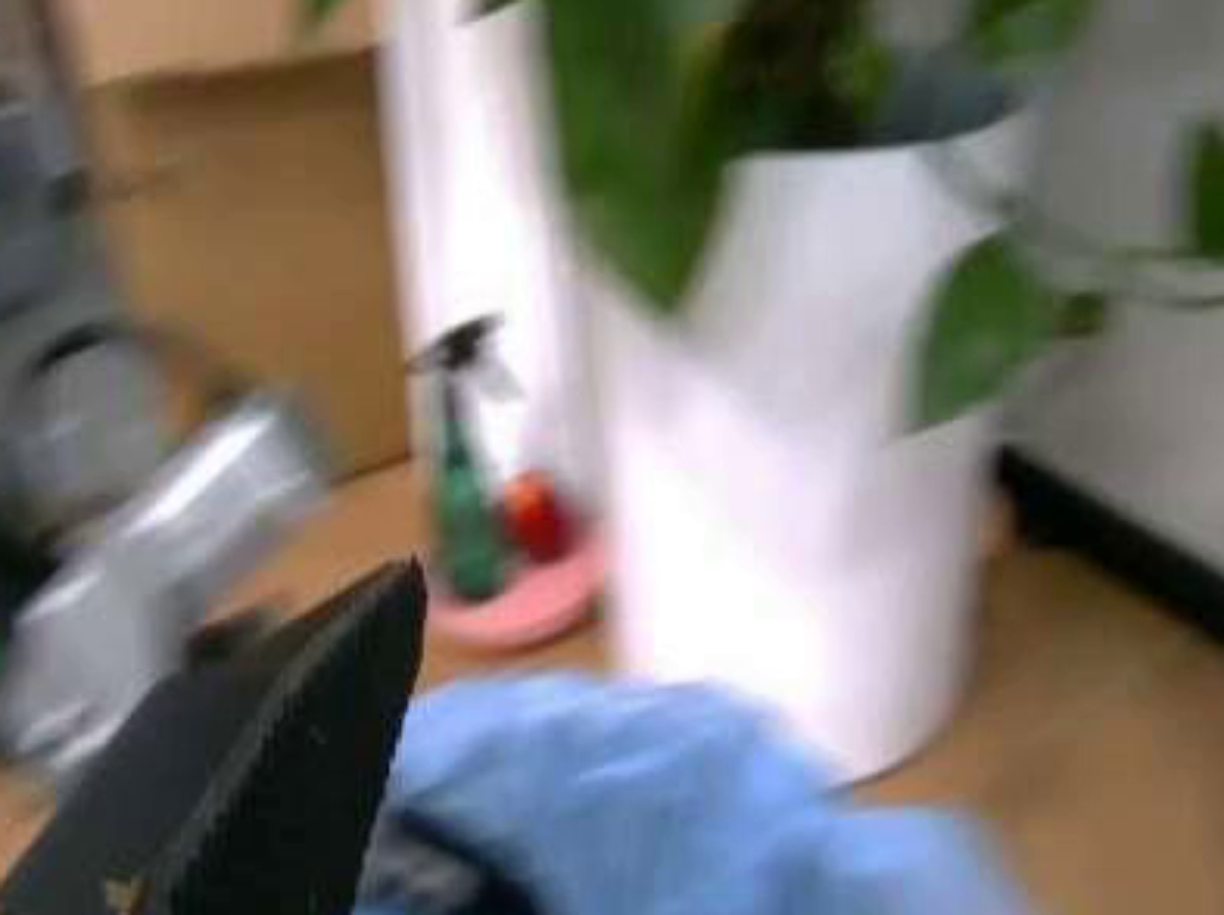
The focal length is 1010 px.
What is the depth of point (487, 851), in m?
0.293
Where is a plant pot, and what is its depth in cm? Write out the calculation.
Pixel: (792, 536)
Endpoints: (606, 457), (986, 463)
Size in the image = √((986 - 606)² + (463 - 457)²) = 380 px
Physical size ≈ 31.9 cm
Depth = focal length × physical size / size in the image = 1010 × 31.9 / 380 = 84.8 cm
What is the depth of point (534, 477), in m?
1.110
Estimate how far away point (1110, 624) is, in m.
1.036
